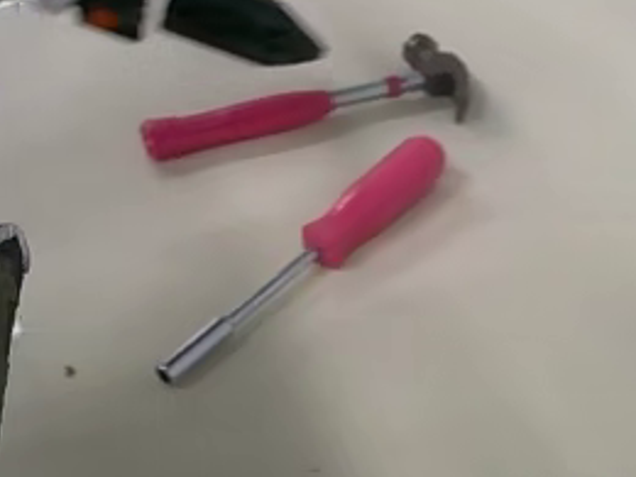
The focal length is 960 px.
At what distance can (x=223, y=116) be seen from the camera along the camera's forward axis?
474 mm

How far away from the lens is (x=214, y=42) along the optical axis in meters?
0.405

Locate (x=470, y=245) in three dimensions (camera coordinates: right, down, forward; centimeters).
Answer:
(6.2, 0.3, 39.8)

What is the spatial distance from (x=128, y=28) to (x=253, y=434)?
0.179 meters

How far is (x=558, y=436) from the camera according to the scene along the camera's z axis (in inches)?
12.32

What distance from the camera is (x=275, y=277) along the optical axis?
376 millimetres

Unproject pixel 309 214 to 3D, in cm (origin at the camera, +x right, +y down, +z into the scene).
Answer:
(-0.5, -1.1, 42.4)

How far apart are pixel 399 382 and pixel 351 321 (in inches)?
1.46

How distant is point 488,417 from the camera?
32.2 centimetres

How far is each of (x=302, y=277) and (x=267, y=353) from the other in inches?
1.75

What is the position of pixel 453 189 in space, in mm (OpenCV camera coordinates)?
(60, -22, 433)

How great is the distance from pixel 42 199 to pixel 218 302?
12.0 centimetres

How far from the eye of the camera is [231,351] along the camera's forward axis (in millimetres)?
353

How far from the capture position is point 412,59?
516 mm

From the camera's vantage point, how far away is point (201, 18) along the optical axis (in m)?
0.392

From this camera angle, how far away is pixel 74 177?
1.499 ft
